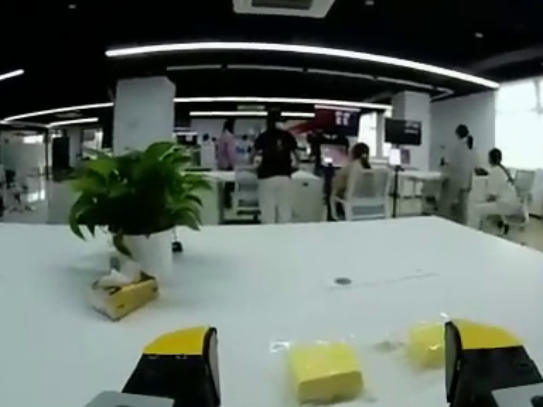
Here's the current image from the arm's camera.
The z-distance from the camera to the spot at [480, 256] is 0.73 m.
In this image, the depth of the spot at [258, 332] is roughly 0.48 m.
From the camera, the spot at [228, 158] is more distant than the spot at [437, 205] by 1.37 m.
